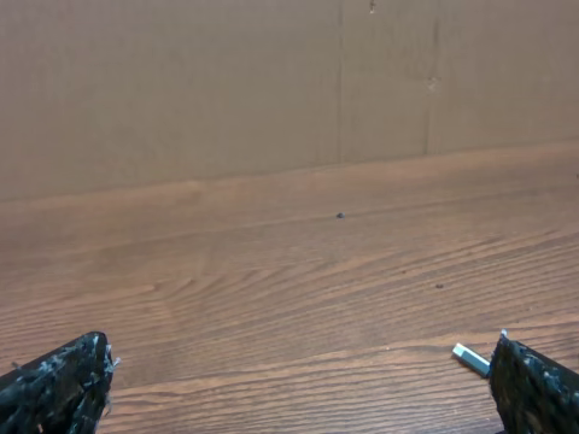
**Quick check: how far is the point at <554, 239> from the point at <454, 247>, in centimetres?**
Roughly 11.2 cm.

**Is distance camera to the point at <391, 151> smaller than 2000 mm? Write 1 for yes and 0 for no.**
1

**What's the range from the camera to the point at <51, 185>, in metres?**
Roughly 0.601 m.

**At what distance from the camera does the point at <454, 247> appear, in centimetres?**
Roughly 41.2 cm.

